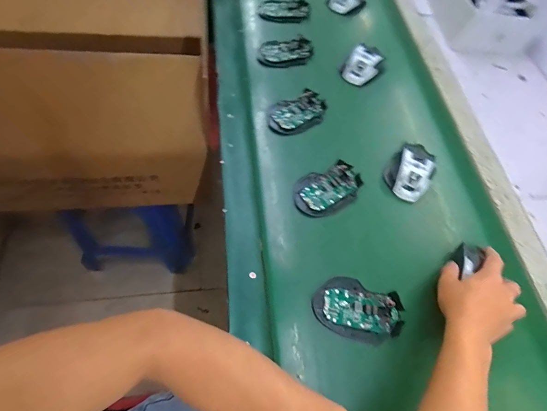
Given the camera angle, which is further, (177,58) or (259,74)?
(259,74)

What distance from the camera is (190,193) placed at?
0.778 metres

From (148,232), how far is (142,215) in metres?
0.063

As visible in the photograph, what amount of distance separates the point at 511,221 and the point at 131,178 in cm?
72.0

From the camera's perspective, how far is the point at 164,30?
0.977 m

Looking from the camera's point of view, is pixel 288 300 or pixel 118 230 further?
pixel 118 230

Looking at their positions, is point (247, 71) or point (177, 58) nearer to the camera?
point (177, 58)

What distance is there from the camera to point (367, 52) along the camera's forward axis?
65.2cm

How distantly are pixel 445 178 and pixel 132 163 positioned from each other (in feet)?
1.949

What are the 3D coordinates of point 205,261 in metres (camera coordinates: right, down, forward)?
(-0.262, 0.214, 1.263)

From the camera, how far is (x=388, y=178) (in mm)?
561

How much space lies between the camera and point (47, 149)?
23.86 inches

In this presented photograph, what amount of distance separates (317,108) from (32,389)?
0.538m

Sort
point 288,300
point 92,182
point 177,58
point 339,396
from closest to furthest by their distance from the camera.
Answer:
1. point 339,396
2. point 288,300
3. point 177,58
4. point 92,182

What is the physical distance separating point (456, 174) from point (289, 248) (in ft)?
1.049

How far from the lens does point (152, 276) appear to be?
1210 mm

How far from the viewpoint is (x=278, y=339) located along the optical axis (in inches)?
16.86

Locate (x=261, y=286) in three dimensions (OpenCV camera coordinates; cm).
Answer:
(-1.6, 11.0, 45.0)

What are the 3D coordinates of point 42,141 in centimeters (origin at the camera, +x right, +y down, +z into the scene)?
(-41.4, -11.4, 59.3)

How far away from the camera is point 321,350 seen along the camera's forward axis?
0.445 metres

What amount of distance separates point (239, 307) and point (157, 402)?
269 mm

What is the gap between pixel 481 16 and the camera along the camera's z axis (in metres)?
0.726

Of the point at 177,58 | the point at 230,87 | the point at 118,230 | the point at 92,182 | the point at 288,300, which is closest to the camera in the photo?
the point at 288,300
